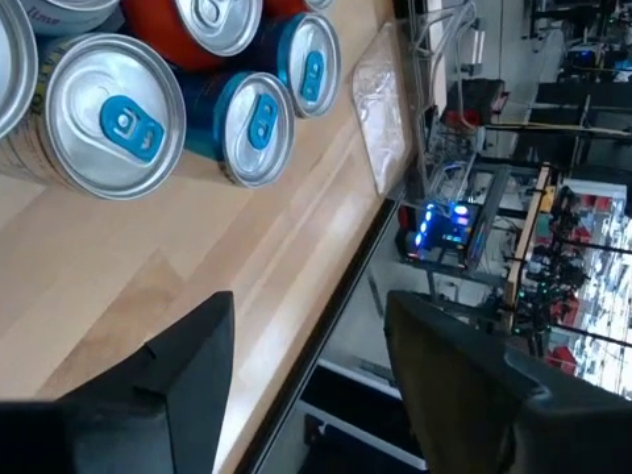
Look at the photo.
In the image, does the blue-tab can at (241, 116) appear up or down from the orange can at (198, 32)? down
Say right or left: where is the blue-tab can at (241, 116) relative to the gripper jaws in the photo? left
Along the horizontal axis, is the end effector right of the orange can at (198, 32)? yes
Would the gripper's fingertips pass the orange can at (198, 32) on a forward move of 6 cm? no
